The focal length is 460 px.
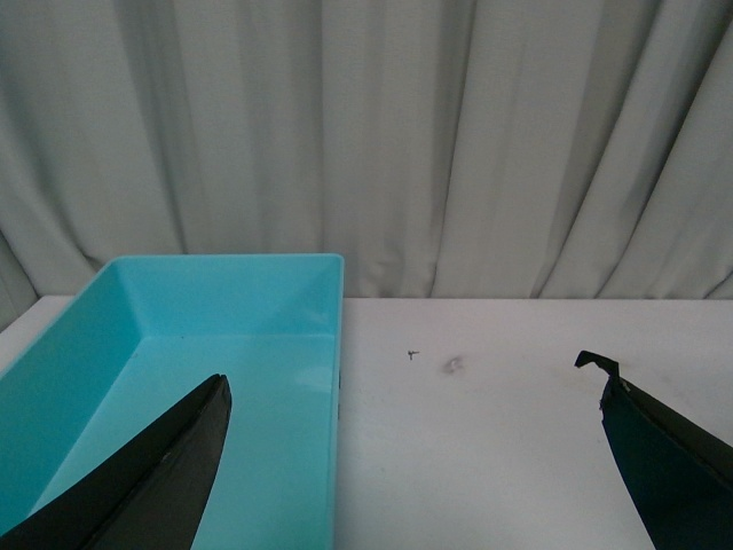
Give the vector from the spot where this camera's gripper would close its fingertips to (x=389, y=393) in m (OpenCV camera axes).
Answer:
(0.015, 0.090, 0.352)

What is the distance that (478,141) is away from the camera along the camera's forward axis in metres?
0.455

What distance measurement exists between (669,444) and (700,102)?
1.635 ft

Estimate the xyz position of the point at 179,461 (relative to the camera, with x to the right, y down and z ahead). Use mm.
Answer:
(-32, 31, 77)

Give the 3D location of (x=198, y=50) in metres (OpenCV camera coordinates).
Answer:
(-0.152, -0.210, 0.413)

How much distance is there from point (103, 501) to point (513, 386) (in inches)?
17.73

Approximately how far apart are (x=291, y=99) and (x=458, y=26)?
0.552 feet

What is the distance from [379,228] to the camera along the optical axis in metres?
0.523

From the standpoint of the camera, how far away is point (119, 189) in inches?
19.12

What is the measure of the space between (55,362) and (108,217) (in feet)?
0.647

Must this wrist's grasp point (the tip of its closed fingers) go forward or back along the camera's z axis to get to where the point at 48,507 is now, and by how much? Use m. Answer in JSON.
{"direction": "back", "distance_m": 0.038}

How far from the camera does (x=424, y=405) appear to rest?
0.441 metres

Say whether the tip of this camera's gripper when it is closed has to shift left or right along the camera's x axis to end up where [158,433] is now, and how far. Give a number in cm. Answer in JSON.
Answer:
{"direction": "left", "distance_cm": 4.5}

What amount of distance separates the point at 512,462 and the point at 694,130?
1.233ft

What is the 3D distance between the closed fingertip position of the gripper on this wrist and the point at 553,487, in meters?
0.337

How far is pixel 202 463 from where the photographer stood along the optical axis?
0.283 feet

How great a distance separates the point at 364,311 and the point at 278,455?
0.231 m

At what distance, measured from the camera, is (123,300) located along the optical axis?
48.1 cm

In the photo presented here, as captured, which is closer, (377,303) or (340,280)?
(340,280)

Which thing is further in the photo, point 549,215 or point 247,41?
point 549,215

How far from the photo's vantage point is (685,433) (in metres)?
0.079

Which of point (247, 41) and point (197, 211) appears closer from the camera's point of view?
point (247, 41)

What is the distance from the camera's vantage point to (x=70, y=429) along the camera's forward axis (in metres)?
0.390

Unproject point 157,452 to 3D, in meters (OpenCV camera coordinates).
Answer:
(-0.034, 0.028, 0.074)

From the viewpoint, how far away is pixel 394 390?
0.457 meters
